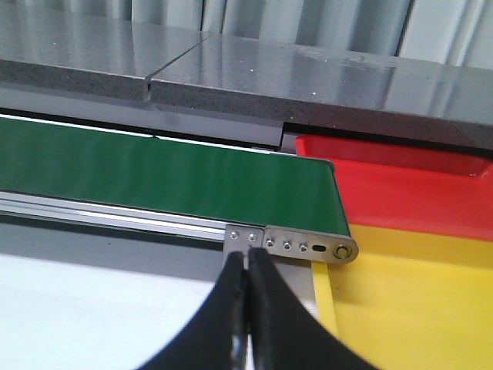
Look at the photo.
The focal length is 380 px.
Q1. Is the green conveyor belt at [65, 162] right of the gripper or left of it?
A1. left

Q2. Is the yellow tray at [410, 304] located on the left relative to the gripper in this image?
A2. no

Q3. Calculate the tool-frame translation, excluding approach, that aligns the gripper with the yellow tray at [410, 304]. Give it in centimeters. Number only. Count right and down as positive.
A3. 14.9, 16.5

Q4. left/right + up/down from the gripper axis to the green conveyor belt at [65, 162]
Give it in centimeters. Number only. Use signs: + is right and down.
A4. -18.4, 5.1

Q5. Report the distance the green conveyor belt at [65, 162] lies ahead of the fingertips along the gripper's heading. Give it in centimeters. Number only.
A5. 26.6

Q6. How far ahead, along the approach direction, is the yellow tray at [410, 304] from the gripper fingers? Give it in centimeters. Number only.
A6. 19.3

